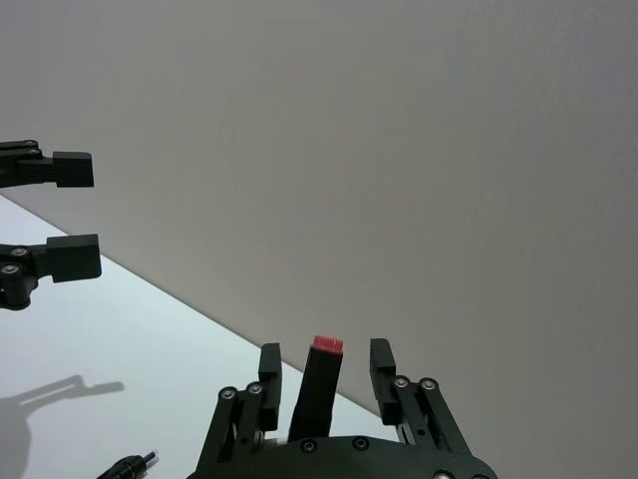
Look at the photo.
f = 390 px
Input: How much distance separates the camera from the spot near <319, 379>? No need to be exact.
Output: 6 inches.
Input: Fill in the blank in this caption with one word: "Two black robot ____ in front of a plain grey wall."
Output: Grippers
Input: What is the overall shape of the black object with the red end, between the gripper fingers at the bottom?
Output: Long and rectangular
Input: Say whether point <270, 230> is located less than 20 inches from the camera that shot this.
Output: Yep.
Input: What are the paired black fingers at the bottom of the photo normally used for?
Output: They are used to grip and hold objects.
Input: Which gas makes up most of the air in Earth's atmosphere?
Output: Nitrogen
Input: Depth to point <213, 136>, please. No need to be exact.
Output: 15 inches.
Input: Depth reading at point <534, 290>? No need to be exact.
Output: 10 inches.
